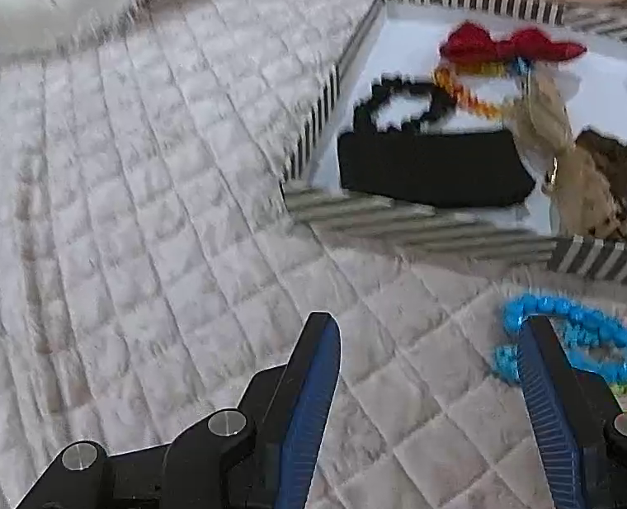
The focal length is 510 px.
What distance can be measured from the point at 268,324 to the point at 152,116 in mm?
203

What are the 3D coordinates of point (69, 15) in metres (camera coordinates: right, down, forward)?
(-0.243, -0.213, 0.406)

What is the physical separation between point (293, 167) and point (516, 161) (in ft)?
0.411

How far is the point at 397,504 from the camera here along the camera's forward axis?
200 millimetres

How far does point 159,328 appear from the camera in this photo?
0.872ft

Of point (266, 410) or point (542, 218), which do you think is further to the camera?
point (542, 218)

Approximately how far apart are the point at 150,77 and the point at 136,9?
0.318 feet

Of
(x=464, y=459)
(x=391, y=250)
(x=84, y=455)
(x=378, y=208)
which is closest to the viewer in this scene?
(x=84, y=455)

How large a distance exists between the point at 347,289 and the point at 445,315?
0.172 feet

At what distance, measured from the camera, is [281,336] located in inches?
10.01

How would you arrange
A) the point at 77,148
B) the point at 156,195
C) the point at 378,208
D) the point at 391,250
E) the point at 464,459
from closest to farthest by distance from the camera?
the point at 464,459, the point at 378,208, the point at 391,250, the point at 156,195, the point at 77,148

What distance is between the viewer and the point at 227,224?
0.300 metres

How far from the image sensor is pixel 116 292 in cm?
28.2

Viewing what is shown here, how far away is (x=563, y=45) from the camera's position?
31.2 centimetres

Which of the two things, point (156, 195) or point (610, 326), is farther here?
point (156, 195)

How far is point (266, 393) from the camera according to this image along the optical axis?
0.308ft

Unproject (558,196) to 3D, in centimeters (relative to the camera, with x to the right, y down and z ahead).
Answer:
(13.3, -3.1, 25.5)

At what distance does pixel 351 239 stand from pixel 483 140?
0.310 ft

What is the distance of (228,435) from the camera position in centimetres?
8.1

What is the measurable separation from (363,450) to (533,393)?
0.132 m

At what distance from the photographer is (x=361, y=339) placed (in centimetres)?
24.8

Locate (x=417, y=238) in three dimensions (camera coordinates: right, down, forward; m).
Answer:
(0.055, -0.009, 0.263)

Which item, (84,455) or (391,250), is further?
(391,250)
